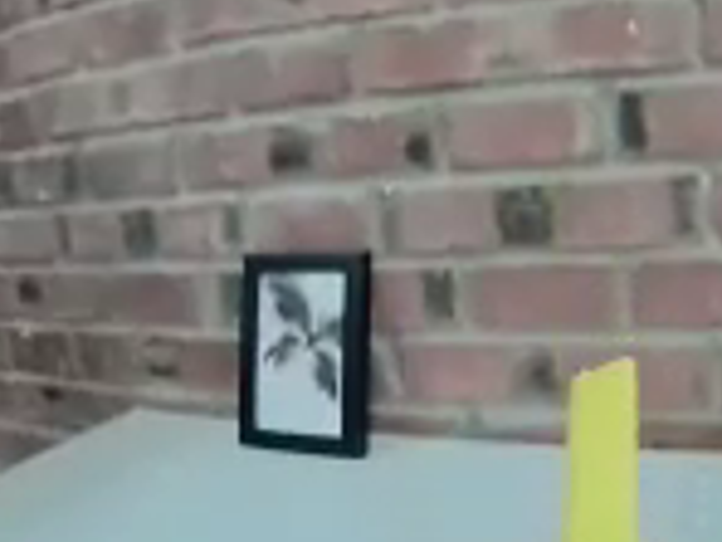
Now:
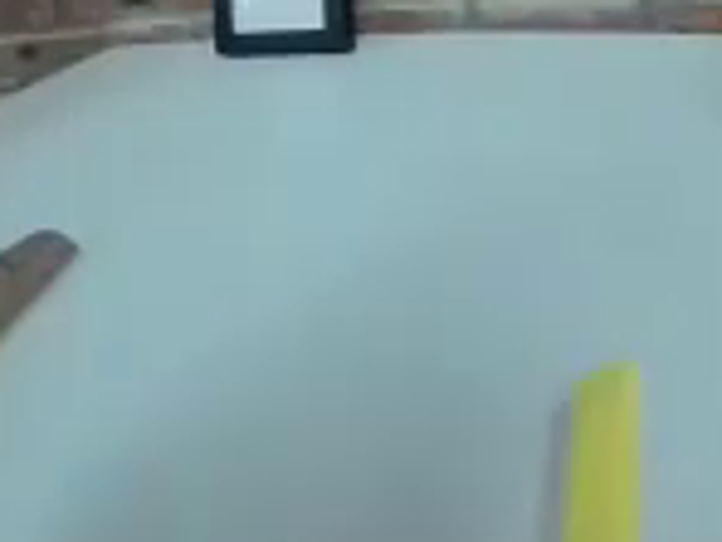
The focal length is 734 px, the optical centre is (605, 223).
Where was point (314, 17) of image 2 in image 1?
[331, 423]
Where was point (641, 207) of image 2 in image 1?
out of view
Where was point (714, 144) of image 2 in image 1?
out of view
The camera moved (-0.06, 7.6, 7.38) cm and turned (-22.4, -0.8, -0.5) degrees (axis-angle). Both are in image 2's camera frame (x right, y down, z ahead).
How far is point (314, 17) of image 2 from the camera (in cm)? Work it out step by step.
Match in image 1: (331, 423)
Lens distortion: too large to triangulate
Depth ≈ 46.5 cm
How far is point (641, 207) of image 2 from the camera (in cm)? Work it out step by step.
Match in image 1: out of view, so can't triangulate
Depth ≈ 27.4 cm
